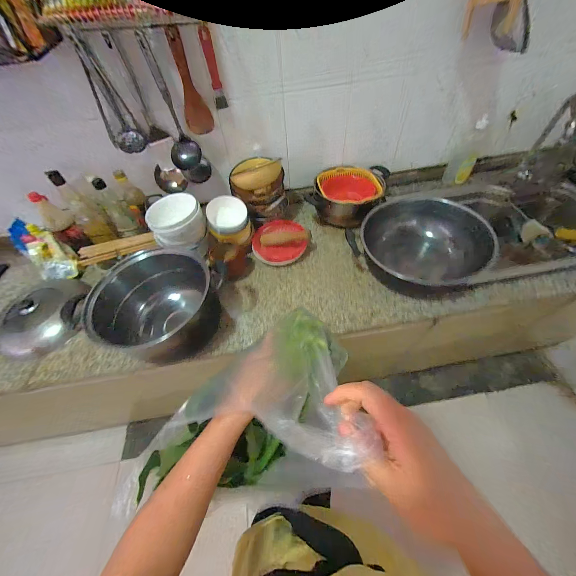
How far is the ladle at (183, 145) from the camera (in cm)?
65.5
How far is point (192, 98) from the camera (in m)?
0.621
